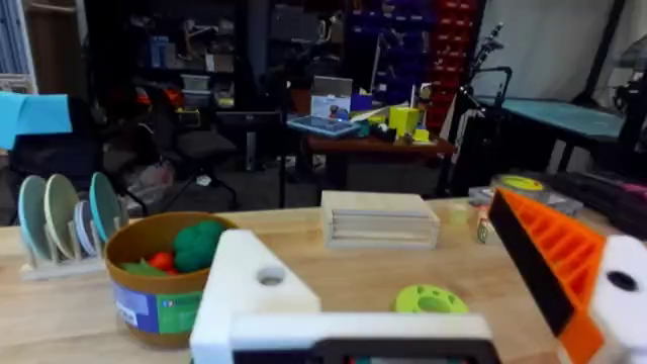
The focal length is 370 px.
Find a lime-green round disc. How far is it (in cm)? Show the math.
Location: (421, 297)
Edge pixels: (396, 298), (461, 299)
Apparent size = sqrt((461 - 396)**2 + (299 - 298)**2) = 65 px
Real size ~ 8.3 cm
Depth = focal length * real size / apparent size = 370 * 8.3 / 65 = 47.2 cm
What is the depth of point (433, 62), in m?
3.736
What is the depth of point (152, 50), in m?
3.454
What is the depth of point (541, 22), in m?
3.088
